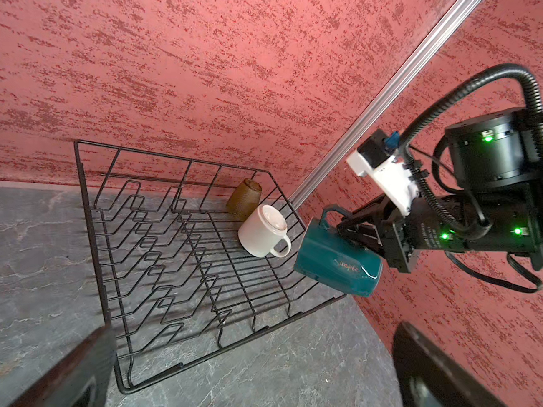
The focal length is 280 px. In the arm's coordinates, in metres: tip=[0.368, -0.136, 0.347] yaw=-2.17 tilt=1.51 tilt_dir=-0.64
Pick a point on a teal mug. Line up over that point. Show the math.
Teal mug: at (337, 263)
Going straight down, the gripper lands: below the picture
Error right in the picture: about 0.208 m
Error up in the picture: about 0.221 m
Picture right, in the arm's axes = (cos(yaw), sin(yaw)) = (cos(-2.17), sin(-2.17)) = (-0.564, -0.826)
Picture up, in the arm's axes = (-sin(yaw), cos(yaw)) = (0.826, -0.564)
Move = error right * picture right + error up * picture up = 0.208 * (-0.564, -0.826) + 0.221 * (0.826, -0.564) = (0.065, -0.296) m
New position = tip + move = (0.368, -0.136) + (0.065, -0.296) = (0.433, -0.432) m
Length of the move = sqrt(0.065^2 + (-0.296)^2) = 0.303 m
Lined up before the move (within 0.02 m)? 0.303 >= 0.02, so no
